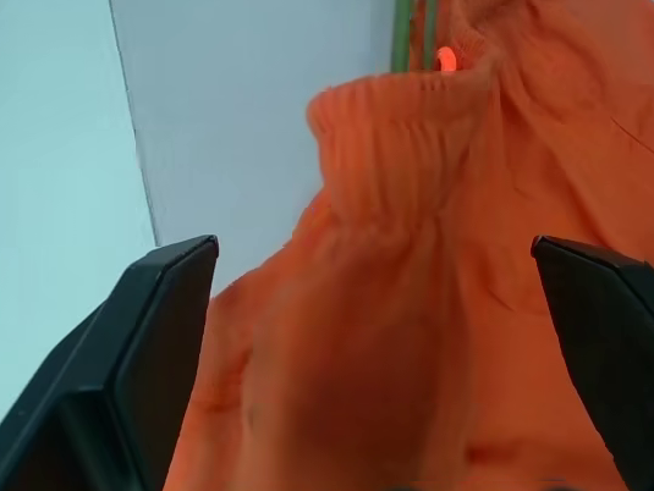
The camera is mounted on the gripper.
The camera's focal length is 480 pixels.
How far does the point at (646, 457) lie from the point of view of this shot? Give it in meters. No need to be exact. Tell me briefly.
Estimated at 0.07m.
the point at (32, 418) vs the point at (204, 291), which is further away
Tell me briefly.
It's the point at (204, 291).
which one closer to camera, the point at (110, 3) or the point at (621, 298)? Tell me briefly.
Going with the point at (621, 298).
Tell me how far into the scene the point at (147, 368) sits, measured from the camera. Give it in meters. No need to be exact. Tell me briefly.
The camera is 0.07m from the point at (147, 368).
What's the range from the camera to the point at (604, 403)? Give it in meters. No need to be exact. Tell me briefly.
I'd say 0.08m.
